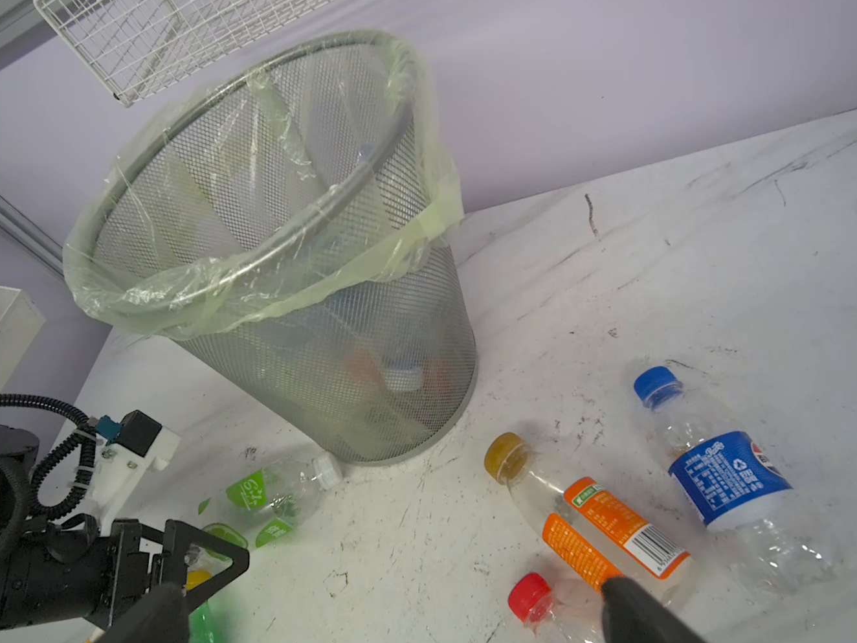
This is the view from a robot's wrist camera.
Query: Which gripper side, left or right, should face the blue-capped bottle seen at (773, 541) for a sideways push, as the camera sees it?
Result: Right
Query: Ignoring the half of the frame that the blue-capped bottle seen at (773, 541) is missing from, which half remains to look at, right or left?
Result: Right
